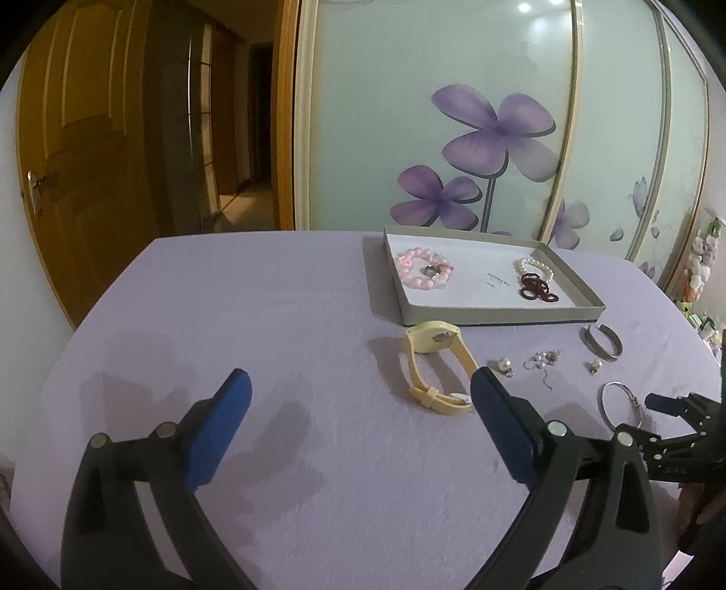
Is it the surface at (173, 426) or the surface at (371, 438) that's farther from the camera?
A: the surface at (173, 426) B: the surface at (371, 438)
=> B
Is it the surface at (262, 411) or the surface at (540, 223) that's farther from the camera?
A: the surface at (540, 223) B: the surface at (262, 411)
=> A
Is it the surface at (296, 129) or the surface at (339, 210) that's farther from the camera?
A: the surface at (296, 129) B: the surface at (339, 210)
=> B
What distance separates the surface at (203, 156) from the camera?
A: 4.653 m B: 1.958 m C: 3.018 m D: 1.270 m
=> B
